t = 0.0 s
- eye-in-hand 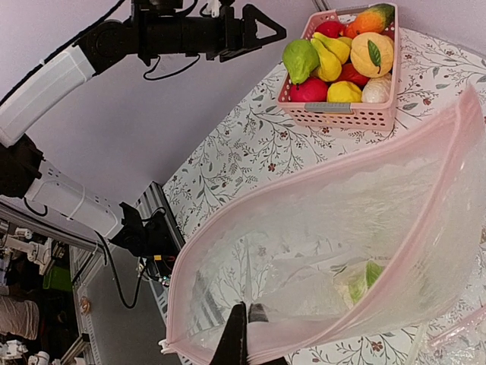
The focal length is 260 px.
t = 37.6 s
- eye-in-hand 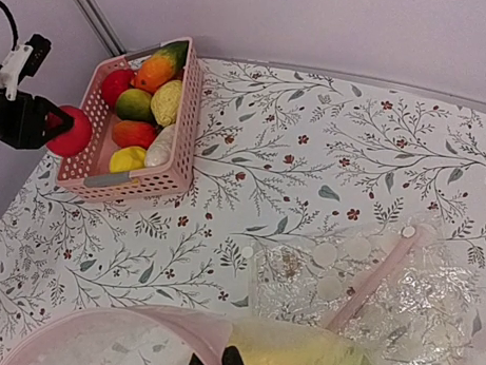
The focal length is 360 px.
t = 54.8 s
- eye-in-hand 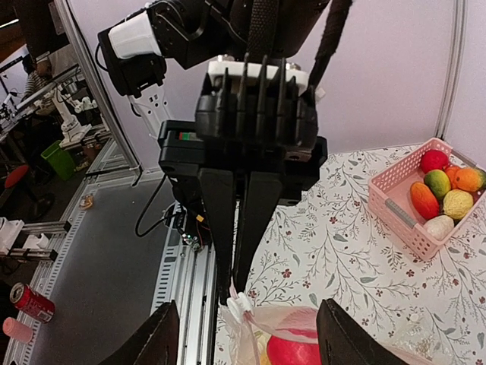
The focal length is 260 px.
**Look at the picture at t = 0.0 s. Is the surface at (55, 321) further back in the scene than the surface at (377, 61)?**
yes

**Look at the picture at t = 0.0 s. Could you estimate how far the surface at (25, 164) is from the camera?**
29.5 centimeters, roughly.

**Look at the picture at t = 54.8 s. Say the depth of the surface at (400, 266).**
Roughly 42.8 centimeters from the viewpoint.

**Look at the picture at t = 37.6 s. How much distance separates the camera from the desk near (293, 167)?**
Maybe 50.8 centimeters.

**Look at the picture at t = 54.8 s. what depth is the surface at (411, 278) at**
Close to 40.1 centimeters.

